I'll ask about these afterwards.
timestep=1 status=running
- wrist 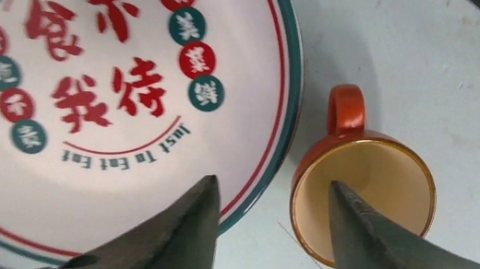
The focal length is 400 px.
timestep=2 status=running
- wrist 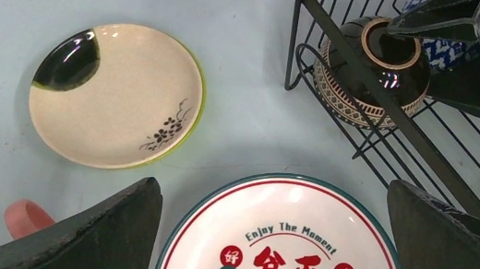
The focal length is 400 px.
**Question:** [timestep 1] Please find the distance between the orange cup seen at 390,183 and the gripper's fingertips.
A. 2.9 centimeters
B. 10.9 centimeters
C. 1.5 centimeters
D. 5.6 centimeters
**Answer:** D.

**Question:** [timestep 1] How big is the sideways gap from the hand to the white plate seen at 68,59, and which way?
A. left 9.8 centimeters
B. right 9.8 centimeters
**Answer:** A.

